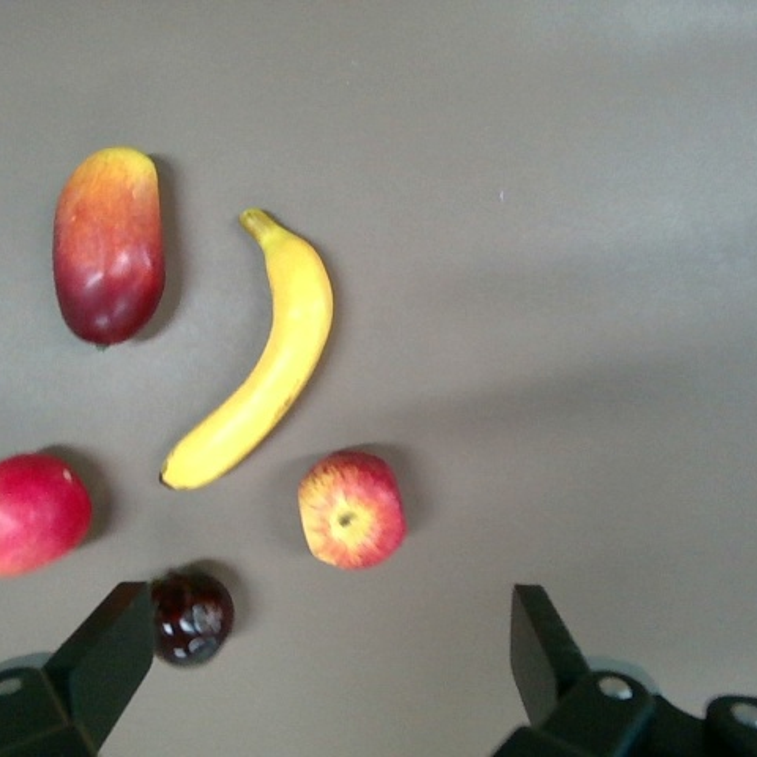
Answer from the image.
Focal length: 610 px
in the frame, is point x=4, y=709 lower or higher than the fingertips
lower
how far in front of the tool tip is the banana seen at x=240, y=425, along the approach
22.3 centimetres
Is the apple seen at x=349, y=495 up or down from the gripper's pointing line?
down
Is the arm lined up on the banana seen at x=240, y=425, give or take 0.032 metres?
no
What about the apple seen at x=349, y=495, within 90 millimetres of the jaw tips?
no
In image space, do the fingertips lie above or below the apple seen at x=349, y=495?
below
